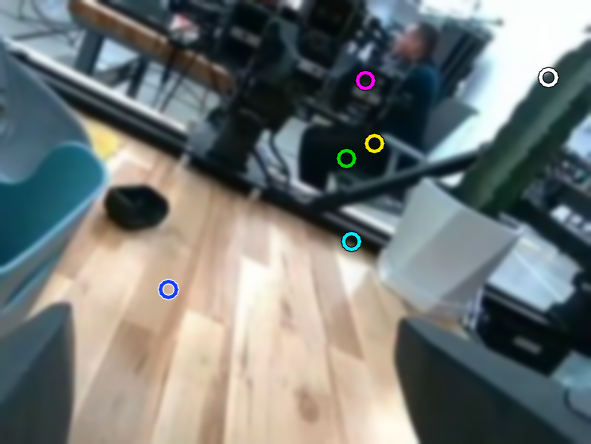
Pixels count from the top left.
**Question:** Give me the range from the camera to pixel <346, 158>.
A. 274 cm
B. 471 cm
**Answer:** A

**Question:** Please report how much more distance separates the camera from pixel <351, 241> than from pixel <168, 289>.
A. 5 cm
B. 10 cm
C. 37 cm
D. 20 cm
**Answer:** C

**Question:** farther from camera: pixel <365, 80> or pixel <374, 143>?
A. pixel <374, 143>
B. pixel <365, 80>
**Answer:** A

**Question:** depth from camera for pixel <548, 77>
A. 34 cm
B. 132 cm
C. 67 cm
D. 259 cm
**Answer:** C

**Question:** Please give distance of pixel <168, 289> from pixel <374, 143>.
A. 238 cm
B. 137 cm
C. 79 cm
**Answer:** A

